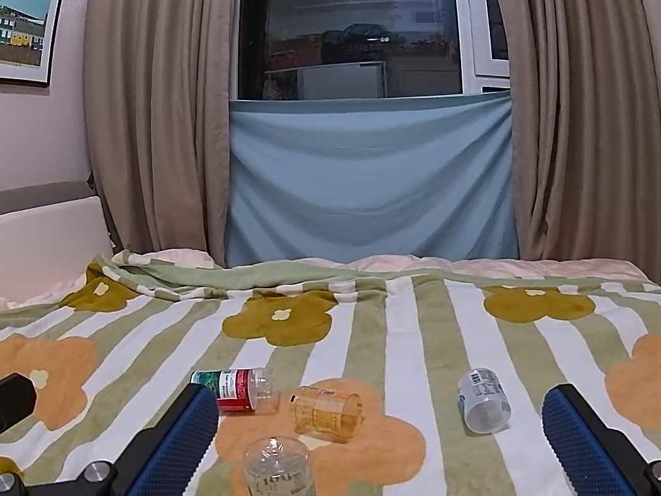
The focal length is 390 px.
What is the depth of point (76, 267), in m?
1.025
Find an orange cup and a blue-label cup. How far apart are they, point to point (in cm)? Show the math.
Orange cup: pixel (327, 413), depth ≈ 46.7 cm
Blue-label cup: pixel (482, 401), depth ≈ 45.9 cm
Gap in the image plane ≈ 19.5 cm
Depth gap = 46.7 - 45.9 = 0.8 cm
Straight-line distance = √(gap in the image plane² + depth gap²) = √(19.5² + 0.8²) = 19.5 cm
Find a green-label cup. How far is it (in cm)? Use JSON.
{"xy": [287, 493], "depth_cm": 28.2}
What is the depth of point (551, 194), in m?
1.236
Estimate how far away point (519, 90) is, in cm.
119.6
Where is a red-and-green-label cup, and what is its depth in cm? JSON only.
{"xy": [236, 389], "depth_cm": 51.0}
